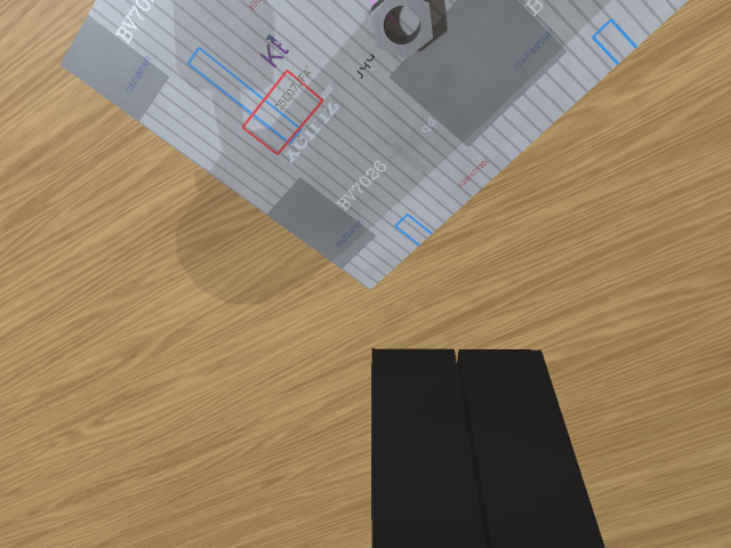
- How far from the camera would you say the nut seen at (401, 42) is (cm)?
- 36 centimeters.
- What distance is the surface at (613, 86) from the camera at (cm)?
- 38 centimeters.
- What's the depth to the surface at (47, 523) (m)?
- 0.67 meters.
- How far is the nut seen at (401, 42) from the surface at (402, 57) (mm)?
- 18 millimeters.
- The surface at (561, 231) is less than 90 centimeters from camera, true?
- Yes.
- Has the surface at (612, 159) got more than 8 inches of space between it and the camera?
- Yes.
